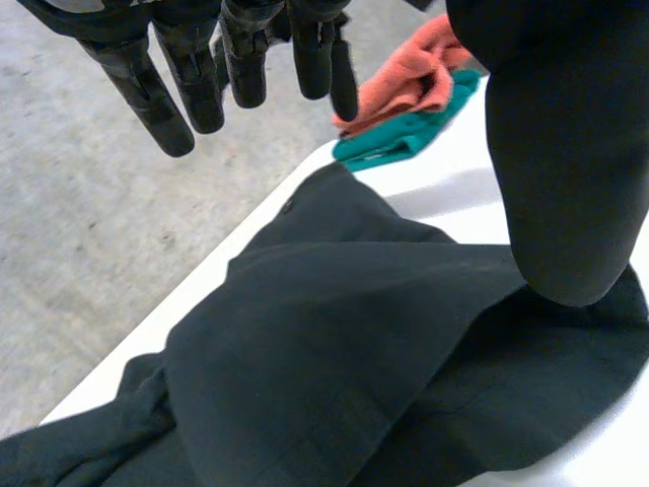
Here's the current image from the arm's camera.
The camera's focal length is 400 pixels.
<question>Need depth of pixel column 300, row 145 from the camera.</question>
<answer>around 91.0 cm</answer>
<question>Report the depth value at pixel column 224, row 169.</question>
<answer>around 77.7 cm</answer>
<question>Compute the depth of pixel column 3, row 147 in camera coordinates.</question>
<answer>around 54.9 cm</answer>
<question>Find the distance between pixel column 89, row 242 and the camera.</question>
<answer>around 61.3 cm</answer>
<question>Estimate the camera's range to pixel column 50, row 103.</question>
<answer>around 58.8 cm</answer>
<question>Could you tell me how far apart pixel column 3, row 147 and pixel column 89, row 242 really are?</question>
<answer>around 16.8 cm</answer>
